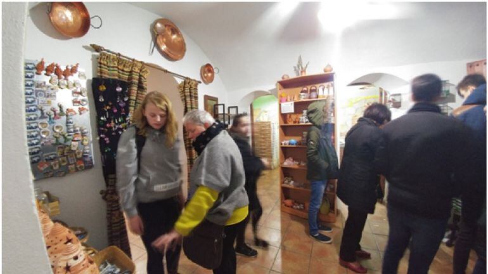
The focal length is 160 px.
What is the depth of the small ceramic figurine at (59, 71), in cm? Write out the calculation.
Endpoints: (58, 64), (58, 78)
True size ≈ 9.0 cm
Apparent size = 78 - 64 = 14 px
Depth = focal length · true size / apparent size = 160 · 9.0 / 14 = 102.9 cm
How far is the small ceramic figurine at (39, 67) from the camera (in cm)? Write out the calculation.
Endpoints: (41, 59), (41, 74)
True size ≈ 8.7 cm
Apparent size = 74 - 59 = 15 px
Depth = focal length · true size / apparent size = 160 · 8.7 / 15 = 92.8 cm
